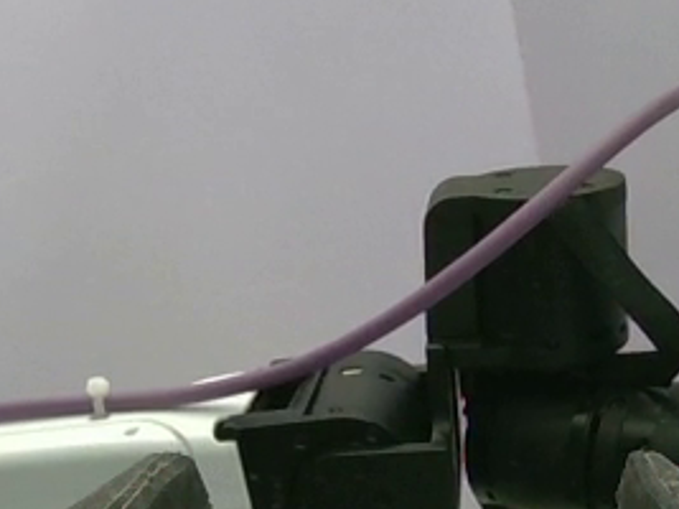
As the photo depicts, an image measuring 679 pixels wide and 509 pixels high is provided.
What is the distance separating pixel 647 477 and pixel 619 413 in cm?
20.7

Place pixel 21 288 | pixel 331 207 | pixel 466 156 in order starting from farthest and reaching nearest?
pixel 466 156 > pixel 331 207 > pixel 21 288

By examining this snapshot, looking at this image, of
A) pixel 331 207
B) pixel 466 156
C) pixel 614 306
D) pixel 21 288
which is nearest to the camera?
pixel 614 306

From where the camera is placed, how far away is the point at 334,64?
90.8cm

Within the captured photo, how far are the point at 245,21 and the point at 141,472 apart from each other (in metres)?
0.761

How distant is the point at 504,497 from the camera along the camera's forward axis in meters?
0.352

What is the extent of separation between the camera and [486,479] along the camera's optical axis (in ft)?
1.161

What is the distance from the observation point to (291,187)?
89.9cm

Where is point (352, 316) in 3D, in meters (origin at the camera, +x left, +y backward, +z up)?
(-0.014, -0.938, -0.059)

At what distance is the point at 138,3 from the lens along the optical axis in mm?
819

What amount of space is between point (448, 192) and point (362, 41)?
0.609 meters

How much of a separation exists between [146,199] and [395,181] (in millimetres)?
240

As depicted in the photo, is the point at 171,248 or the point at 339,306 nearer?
the point at 171,248

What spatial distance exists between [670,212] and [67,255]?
524 mm

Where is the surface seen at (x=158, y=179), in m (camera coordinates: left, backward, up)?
(0.144, -0.839, 0.059)

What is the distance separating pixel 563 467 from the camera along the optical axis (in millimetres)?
331

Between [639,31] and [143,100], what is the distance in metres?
0.424

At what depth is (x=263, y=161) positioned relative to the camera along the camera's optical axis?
2.896 ft

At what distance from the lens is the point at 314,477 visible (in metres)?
0.347

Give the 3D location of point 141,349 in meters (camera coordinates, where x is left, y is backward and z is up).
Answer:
(0.162, -0.844, -0.080)

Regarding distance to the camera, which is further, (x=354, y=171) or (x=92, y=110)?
(x=354, y=171)

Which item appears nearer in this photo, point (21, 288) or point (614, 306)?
point (614, 306)

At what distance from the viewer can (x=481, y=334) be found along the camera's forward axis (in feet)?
1.118
